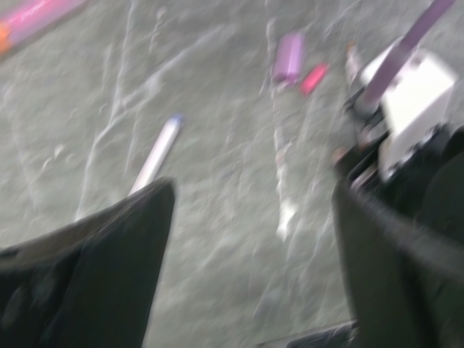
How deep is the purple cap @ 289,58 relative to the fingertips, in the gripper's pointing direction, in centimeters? around 19.8 centimeters
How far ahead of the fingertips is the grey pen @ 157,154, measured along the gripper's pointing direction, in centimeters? around 11.5 centimeters
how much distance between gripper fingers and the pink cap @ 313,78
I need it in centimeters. around 23.4 centimeters
